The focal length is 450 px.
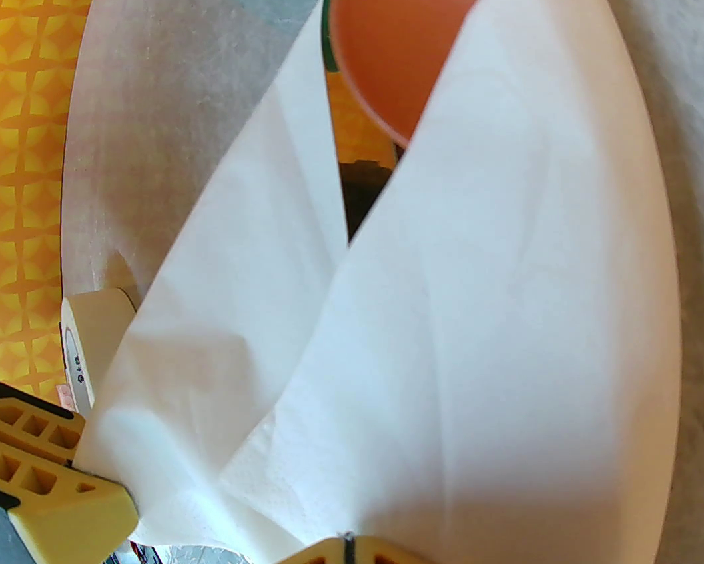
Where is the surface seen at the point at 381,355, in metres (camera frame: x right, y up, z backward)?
(0.005, -0.012, -0.072)

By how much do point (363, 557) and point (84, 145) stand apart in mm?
383

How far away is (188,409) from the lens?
10.2 cm

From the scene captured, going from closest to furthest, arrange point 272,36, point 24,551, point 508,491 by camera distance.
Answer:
point 508,491, point 24,551, point 272,36

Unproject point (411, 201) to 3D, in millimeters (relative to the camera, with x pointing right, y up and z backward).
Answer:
(9, 11, -63)

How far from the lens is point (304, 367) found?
3.41 inches

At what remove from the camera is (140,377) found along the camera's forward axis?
103mm

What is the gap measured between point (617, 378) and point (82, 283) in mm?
419

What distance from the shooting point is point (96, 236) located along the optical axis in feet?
0.954

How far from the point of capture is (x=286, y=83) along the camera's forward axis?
9.6 cm

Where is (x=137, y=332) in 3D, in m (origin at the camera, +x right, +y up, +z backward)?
(-0.056, -0.012, -0.106)

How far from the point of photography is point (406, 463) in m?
0.070

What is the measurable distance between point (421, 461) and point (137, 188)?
0.200 metres

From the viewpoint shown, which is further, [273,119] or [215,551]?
[215,551]

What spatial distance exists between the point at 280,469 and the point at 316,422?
20 mm

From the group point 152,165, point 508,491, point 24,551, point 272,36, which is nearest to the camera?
point 508,491

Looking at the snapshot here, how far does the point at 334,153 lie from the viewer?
3.51 inches

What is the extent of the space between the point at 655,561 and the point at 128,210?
0.258 m

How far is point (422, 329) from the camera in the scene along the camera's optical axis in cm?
6.5

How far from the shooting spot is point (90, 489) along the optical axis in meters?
0.098

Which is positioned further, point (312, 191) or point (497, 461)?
point (312, 191)

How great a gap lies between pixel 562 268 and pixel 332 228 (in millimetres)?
50

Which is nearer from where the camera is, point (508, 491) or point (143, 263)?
point (508, 491)
